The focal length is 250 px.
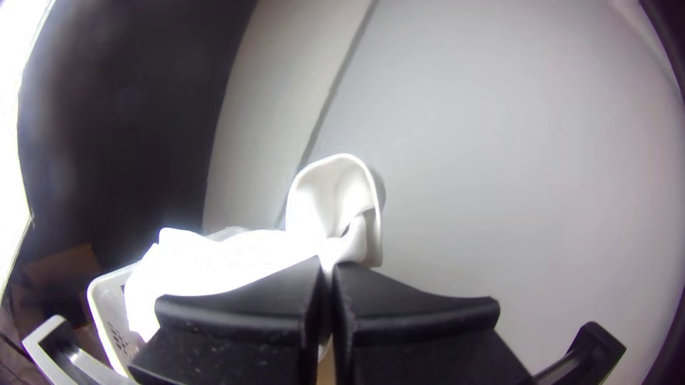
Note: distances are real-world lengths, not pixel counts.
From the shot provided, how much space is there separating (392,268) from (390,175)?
11.12 inches

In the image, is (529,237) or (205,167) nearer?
(529,237)

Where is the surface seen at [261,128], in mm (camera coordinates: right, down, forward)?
(-254, -274, 933)

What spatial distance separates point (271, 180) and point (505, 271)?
86.3 centimetres

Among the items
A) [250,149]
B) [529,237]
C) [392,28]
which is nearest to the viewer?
[529,237]

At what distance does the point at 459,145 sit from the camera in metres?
0.54

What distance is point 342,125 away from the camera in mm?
724

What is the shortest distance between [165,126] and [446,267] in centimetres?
118.3

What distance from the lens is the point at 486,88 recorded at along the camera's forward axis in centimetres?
46.3

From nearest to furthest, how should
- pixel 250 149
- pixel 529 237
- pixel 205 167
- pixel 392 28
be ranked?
pixel 529 237, pixel 392 28, pixel 250 149, pixel 205 167

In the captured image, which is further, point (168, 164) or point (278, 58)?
point (168, 164)

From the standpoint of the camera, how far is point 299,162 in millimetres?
847

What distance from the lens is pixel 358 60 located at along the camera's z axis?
0.65m

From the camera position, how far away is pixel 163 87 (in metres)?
0.77

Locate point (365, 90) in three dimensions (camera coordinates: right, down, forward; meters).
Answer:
(0.117, -0.309, 0.657)

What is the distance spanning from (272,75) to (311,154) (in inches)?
14.48

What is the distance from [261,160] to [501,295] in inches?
38.22

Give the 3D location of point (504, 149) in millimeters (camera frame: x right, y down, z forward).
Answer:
(431, -115, 470)

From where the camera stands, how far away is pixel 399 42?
562 millimetres

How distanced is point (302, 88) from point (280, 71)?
0.14m

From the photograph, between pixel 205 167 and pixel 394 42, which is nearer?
pixel 394 42

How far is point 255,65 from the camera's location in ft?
2.94

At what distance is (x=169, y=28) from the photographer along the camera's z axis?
629 millimetres
